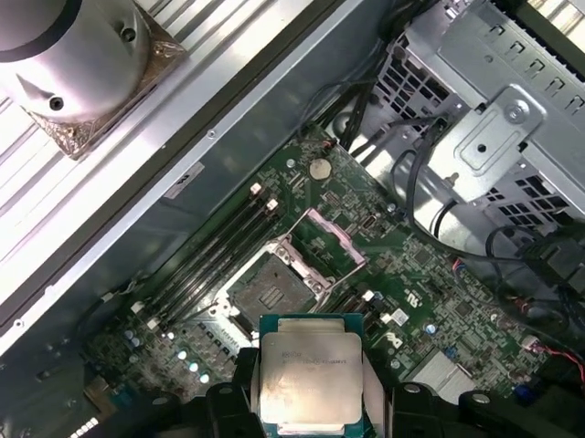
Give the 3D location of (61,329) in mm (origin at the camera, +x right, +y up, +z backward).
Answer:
(-165, -77, -259)

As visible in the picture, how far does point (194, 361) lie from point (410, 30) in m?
0.320

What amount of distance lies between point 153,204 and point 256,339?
0.591 ft

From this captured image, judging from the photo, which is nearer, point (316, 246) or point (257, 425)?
point (257, 425)

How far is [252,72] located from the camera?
0.620ft

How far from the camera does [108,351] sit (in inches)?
12.91

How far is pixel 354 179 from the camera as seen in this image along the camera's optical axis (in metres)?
0.335

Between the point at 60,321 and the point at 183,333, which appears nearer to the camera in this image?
the point at 60,321

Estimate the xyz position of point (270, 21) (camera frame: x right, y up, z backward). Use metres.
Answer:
(-0.021, 0.207, -0.369)

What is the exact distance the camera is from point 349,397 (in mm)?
151

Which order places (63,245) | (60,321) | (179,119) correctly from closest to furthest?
(63,245)
(60,321)
(179,119)

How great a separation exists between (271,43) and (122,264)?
181mm

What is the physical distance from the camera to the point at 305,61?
202mm

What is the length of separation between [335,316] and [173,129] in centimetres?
27.9

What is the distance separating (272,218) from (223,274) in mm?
68

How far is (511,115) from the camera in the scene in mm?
254

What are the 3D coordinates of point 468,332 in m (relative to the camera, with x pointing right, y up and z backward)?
(0.160, -0.099, -0.324)

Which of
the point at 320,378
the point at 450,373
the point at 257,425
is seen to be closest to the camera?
the point at 257,425

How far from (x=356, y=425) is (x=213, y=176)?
0.595ft

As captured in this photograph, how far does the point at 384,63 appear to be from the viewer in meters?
0.301

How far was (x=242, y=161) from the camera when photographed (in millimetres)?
285

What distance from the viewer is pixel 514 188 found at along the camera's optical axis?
0.292 m

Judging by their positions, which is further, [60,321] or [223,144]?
[60,321]
